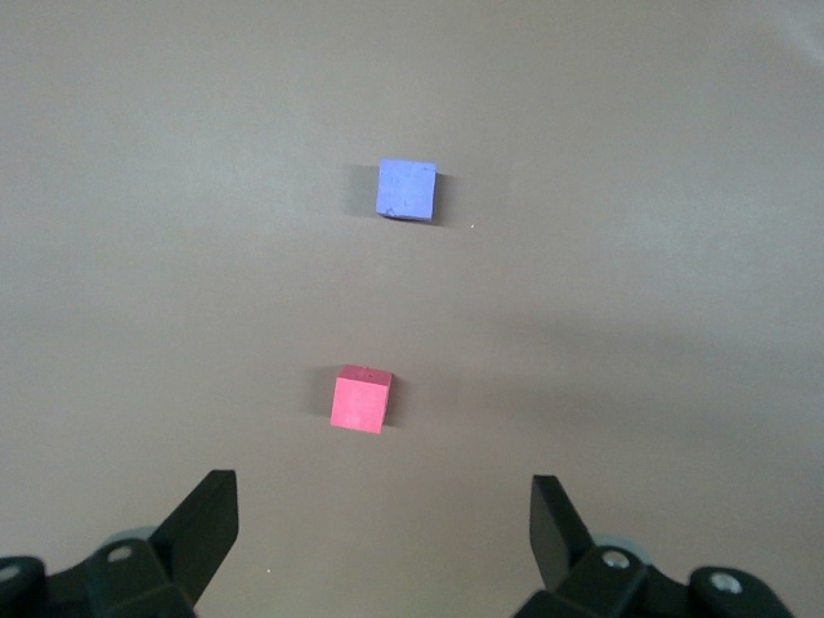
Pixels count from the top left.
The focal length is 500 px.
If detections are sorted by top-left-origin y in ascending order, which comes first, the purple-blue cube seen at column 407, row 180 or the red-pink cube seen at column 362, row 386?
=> the purple-blue cube
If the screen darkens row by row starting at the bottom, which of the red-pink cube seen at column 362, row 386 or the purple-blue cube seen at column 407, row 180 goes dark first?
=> the red-pink cube
